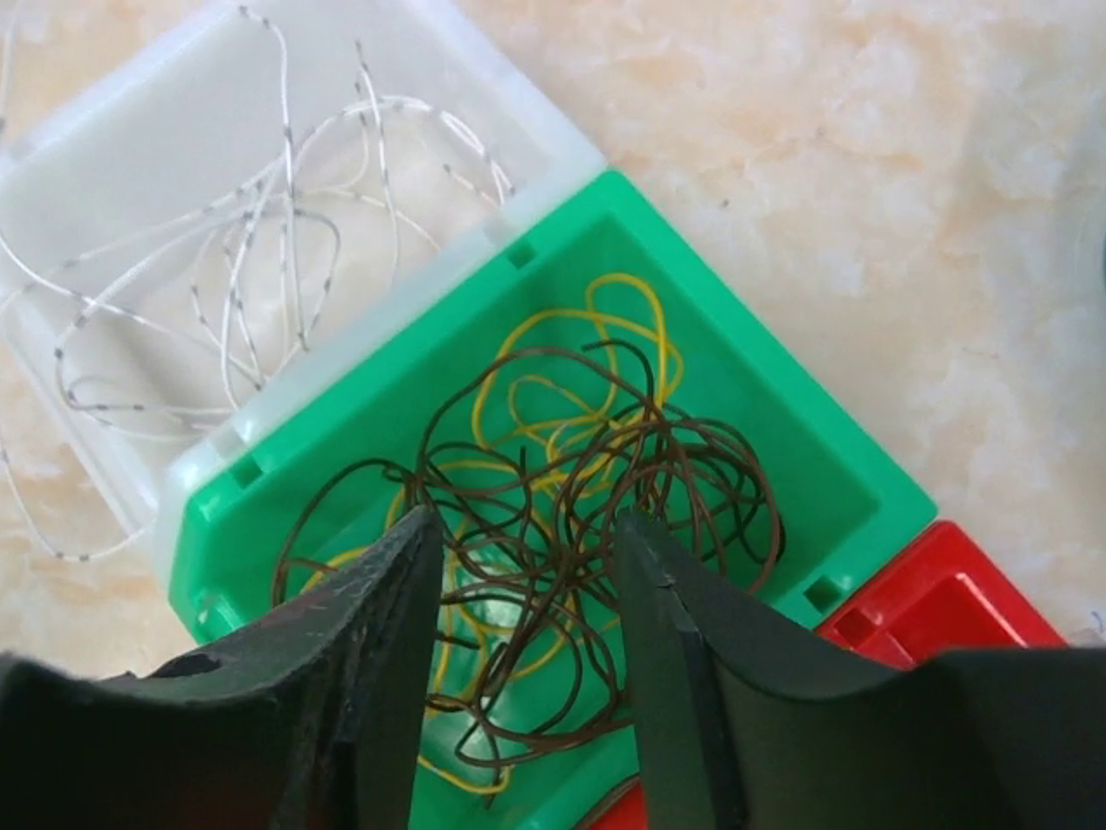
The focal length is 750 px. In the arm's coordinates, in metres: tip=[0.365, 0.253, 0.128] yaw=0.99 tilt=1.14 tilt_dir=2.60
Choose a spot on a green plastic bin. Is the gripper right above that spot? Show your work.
Green plastic bin: pixel (859, 510)
Going straight down, the gripper lands at: (554, 557)
Offset right in the picture ~ 0.076 m
Offset up in the picture ~ 0.007 m
Picture right, in the arm's axes = (cos(yaw), sin(yaw)) = (cos(0.99), sin(0.99)) = (0.549, 0.836)
Picture up, in the arm's axes = (-sin(yaw), cos(yaw)) = (-0.836, 0.549)
Move = offset right * picture right + offset up * picture up = 0.076 * (0.549, 0.836) + 0.007 * (-0.836, 0.549) = (0.036, 0.067) m
Target = tip + move = (0.365, 0.253) + (0.036, 0.067) = (0.401, 0.320) m
Length of the move = sqrt(0.036**2 + 0.067**2) = 0.076 m
Lined up (within 0.02 m)? 0.076 >= 0.02, so no
